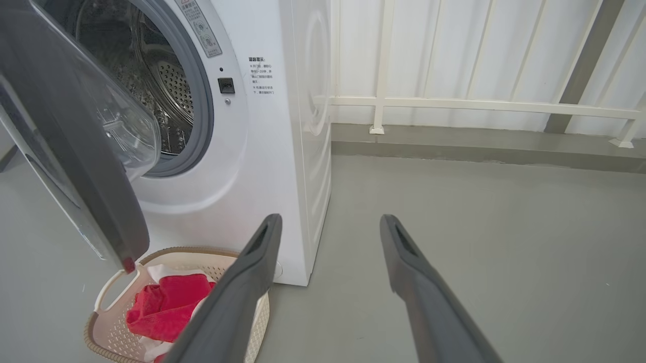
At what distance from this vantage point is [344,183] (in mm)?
946

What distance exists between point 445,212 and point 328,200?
37.7cm

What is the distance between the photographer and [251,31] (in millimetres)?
299

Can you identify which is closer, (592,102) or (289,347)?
(289,347)

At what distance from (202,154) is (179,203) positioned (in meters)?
0.137

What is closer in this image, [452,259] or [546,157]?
[452,259]

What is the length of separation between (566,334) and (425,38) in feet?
3.437

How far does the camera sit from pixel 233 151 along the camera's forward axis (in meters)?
0.416

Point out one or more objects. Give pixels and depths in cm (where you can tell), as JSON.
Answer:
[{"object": "low grey kerb", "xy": [480, 143], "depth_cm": 106.6}, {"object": "white railing", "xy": [454, 105], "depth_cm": 104.2}, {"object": "basket", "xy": [176, 251], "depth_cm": 52.1}, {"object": "door", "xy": [75, 151]}, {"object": "machine", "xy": [262, 167], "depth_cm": 40.2}]

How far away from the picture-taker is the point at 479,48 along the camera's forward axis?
987 millimetres

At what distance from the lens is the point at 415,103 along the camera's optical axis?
106.1 centimetres

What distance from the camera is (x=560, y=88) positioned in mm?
1046

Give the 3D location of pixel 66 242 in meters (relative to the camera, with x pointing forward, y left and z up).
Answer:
(0.756, 0.806, -0.196)

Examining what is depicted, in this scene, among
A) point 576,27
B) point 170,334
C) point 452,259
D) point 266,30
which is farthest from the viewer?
point 576,27

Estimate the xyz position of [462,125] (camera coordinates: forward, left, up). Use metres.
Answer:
(1.219, -0.707, 0.274)

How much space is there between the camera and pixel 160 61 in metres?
0.657

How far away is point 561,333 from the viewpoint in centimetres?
45.6

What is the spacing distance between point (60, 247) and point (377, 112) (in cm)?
123.2
